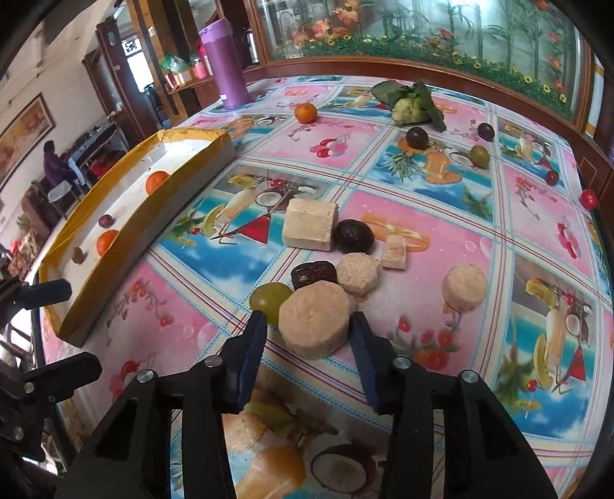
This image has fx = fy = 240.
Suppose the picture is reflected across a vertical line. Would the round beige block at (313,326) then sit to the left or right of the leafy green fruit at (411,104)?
Right
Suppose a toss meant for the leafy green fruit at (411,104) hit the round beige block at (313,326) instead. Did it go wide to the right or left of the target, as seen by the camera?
Left
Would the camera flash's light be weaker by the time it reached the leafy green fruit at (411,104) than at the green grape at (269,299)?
Yes
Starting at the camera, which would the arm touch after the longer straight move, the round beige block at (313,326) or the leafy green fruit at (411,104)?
The leafy green fruit
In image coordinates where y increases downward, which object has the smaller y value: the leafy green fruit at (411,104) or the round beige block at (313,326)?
The leafy green fruit
